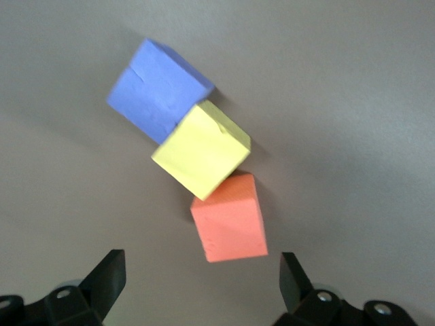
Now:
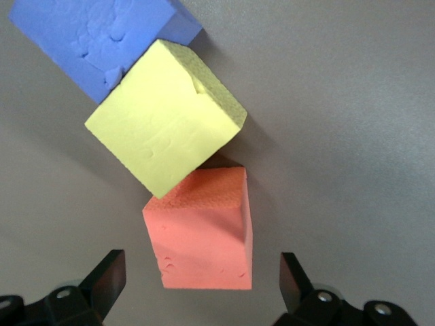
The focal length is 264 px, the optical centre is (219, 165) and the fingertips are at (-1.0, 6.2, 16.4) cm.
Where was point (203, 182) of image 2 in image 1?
[226, 186]
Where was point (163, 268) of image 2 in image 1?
[206, 248]
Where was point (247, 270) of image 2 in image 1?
[263, 241]
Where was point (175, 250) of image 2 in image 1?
[214, 234]
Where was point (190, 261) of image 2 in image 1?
[224, 240]
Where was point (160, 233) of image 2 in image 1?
[203, 223]
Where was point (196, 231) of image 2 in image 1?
[227, 219]
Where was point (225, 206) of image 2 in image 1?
[244, 200]
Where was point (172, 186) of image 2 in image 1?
[209, 191]
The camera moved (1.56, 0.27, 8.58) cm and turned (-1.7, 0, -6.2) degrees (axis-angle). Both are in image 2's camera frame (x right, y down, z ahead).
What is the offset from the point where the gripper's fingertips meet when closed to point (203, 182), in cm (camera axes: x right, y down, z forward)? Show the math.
Match in image 1: (226, 186)
Lens distortion: small
Corrected for the turn = (226, 186) rotated by (1.7, 0, 6.2) degrees = (224, 179)
Disparity in x = 224 - 203 = 21 px
Pixels from centre = 224 - 219 = 5 px
Depth = (focal length * move right - pixels from centre * move ahead) / disparity = (264 * 1.56 - 5 * 8.58) / 21 = (411.84 - 42.9) / 21 = 368.94 / 21 = 17.6 cm
Right of the camera = (x - centre x) * depth / focal length = (203 - 219) * 17.6 / 264 = -1.1 cm
Down from the camera = (y - centre y) * depth / focal length = (182 - 165) * 17.6 / 264 = 1.1 cm
From the fingertips = (right, down, depth) - fingertips = (-1.1, 1.1, 17.6) - (-1.0, 6.2, 16.4) = (-0.1, -5.1, 1.2) cm
Between the fingers? no
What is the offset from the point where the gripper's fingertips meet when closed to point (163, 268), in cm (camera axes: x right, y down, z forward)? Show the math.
Match in image 1: (206, 248)
Lens distortion: small
Corrected for the turn = (206, 248) rotated by (1.7, 0, 6.2) degrees = (198, 238)
Disparity in x = 198 - 163 = 35 px
Pixels from centre = 198 - 219 = -21 px
Depth = (focal length * move right - pixels from centre * move ahead) / disparity = (264 * 1.56 - (-21) * 8.58) / 35 = (411.84 - (-180.18)) / 35 = 592.02 / 35 = 16.9 cm
Right of the camera = (x - centre x) * depth / focal length = (163 - 219) * 16.9 / 264 = -3.6 cm
Down from the camera = (y - centre y) * depth / focal length = (268 - 165) * 16.9 / 264 = 6.6 cm
From the fingertips = (right, down, depth) - fingertips = (-3.6, 6.6, 16.9) - (-1.0, 6.2, 16.4) = (-2.6, 0.4, 0.5) cm
Between the fingers? maybe
